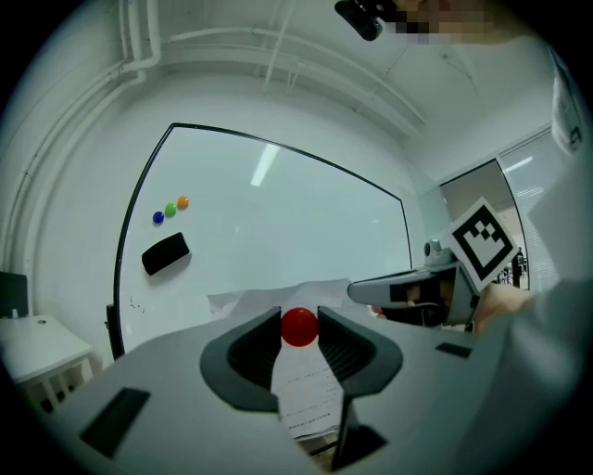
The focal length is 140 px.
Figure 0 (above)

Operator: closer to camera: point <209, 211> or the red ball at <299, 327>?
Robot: The red ball at <299, 327>
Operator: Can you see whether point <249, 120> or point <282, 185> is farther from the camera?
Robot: Point <249, 120>
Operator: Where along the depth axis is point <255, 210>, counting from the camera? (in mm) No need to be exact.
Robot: About 354mm
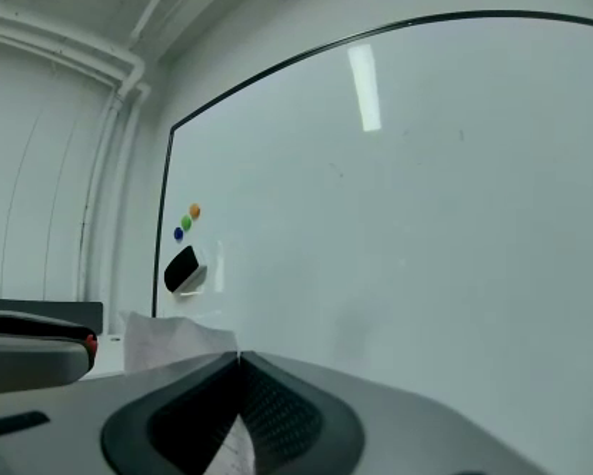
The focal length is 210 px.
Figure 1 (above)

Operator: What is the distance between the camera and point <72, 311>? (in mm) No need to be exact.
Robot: About 798mm
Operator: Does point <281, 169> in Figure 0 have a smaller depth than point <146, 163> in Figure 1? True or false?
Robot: True
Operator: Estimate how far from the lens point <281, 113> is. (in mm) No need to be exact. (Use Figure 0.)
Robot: About 934mm
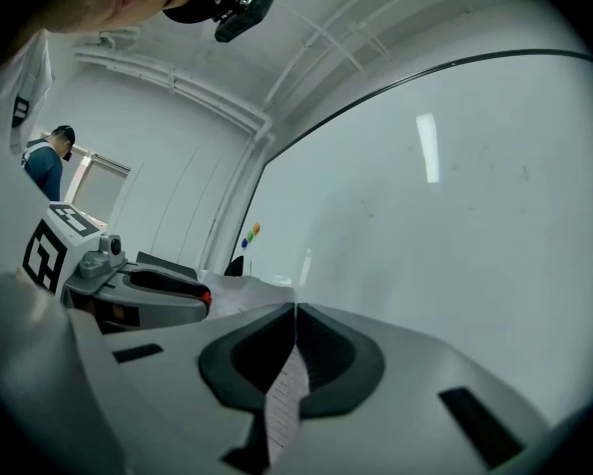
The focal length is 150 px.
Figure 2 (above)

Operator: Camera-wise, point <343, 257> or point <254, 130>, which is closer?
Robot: Point <343, 257>
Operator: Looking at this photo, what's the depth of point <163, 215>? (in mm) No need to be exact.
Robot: About 1151mm
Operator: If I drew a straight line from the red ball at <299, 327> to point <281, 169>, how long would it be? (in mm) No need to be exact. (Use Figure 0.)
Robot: About 437mm
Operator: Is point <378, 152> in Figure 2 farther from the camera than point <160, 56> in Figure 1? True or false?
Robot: False
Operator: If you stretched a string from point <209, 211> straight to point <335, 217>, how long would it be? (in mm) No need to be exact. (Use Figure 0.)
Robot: About 379mm
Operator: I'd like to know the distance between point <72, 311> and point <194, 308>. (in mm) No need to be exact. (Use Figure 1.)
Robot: About 1229mm
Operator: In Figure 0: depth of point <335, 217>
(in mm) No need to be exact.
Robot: About 470mm
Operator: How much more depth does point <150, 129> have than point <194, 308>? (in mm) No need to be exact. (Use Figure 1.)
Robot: About 1015mm
